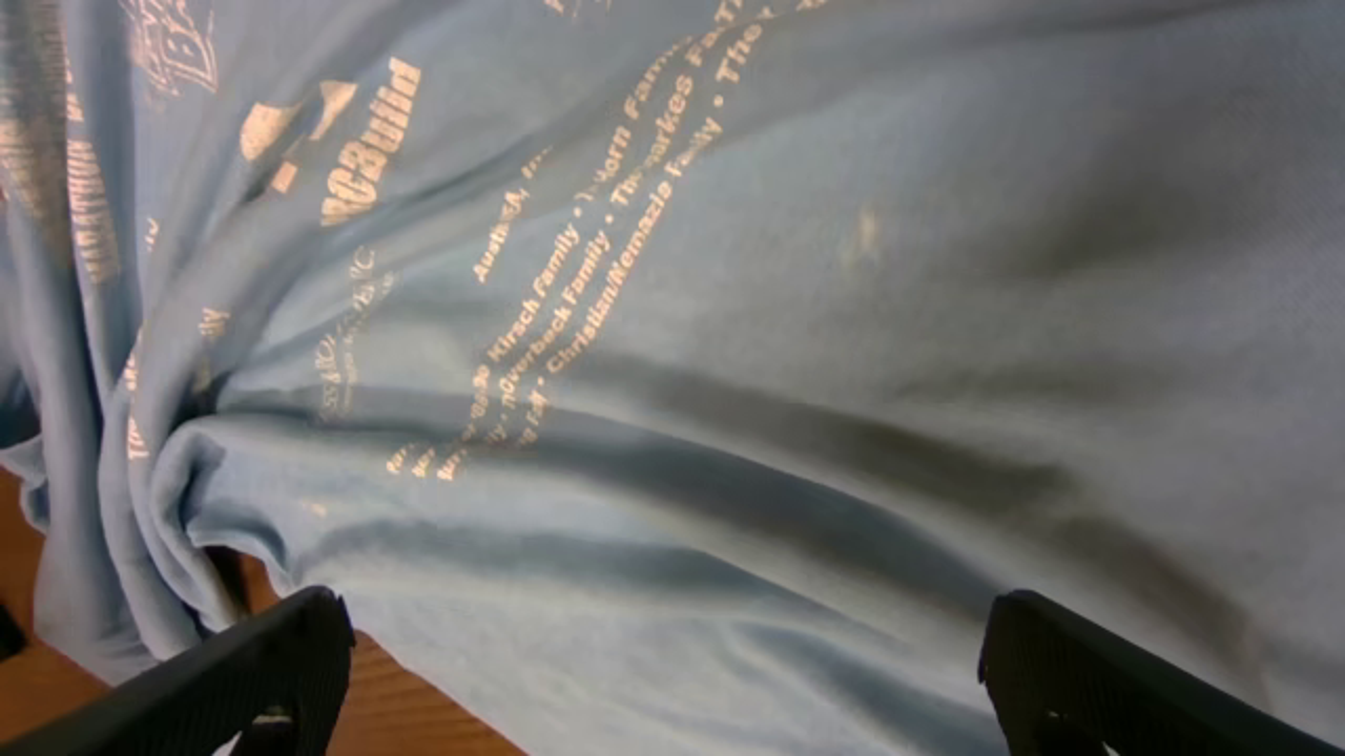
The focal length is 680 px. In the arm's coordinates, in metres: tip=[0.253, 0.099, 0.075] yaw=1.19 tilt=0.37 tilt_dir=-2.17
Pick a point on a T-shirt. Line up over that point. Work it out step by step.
T-shirt: pixel (684, 334)
Where the gripper would land: (790, 404)
Error right in the picture: about -0.028 m
Error up in the picture: about 0.014 m
Picture right, in the arm's axes = (cos(yaw), sin(yaw)) = (cos(1.19), sin(1.19)) = (0.372, 0.928)
Picture up, in the arm's axes = (-sin(yaw), cos(yaw)) = (-0.928, 0.372)
Move = error right * picture right + error up * picture up = -0.028 * (0.372, 0.928) + 0.014 * (-0.928, 0.372) = (-0.023, -0.021) m
New position = tip + move = (0.253, 0.099) + (-0.023, -0.021) = (0.230, 0.078) m
Length of the move = sqrt((-0.023)^2 + (-0.021)^2) = 0.031 m
Lined up before moving (within 0.02 m)? 0.031 >= 0.02, so no
